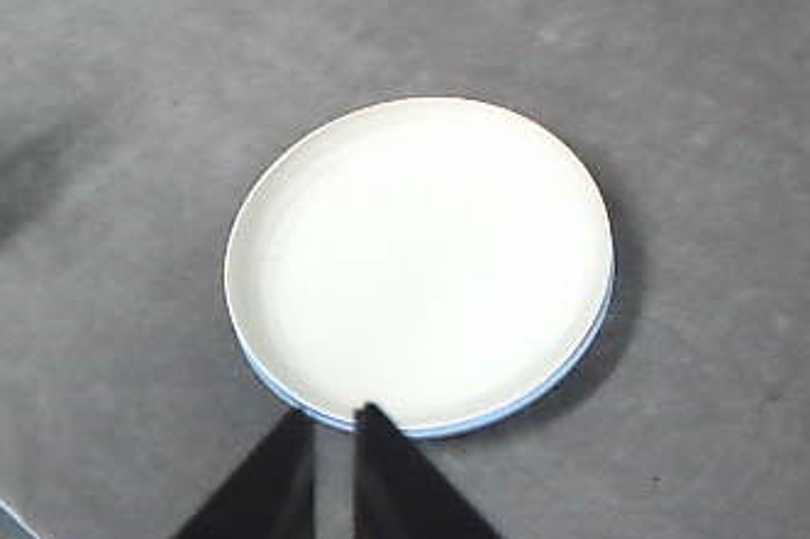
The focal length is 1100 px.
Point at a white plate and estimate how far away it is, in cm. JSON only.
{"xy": [420, 257], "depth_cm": 58.7}
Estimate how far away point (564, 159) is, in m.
0.590
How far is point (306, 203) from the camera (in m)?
0.631
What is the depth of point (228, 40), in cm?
75.6
